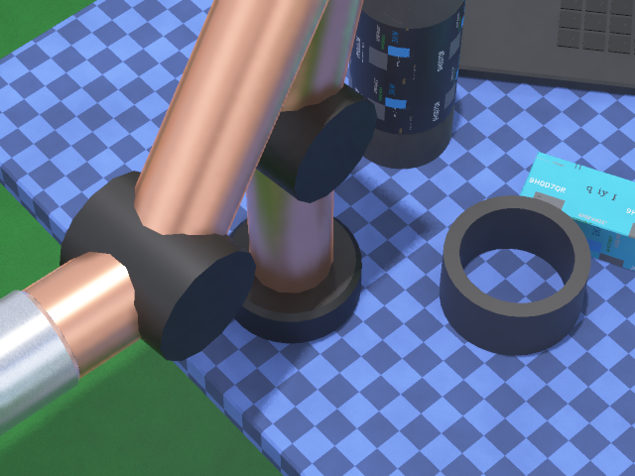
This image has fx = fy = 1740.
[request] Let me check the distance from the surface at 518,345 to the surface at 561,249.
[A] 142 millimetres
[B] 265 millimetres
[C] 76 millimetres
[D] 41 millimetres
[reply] C
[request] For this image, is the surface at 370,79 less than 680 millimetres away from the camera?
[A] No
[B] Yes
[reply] A
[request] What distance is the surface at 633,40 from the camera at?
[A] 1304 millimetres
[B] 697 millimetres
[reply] A
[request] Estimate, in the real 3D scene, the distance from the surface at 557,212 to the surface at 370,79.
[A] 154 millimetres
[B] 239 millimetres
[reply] A
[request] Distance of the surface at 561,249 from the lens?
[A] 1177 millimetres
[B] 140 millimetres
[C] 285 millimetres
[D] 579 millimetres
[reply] A
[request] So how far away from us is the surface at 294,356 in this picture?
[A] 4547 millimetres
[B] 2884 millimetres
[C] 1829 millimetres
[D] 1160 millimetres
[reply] D
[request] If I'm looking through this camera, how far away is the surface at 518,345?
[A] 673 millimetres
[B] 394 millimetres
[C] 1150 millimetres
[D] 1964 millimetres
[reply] C
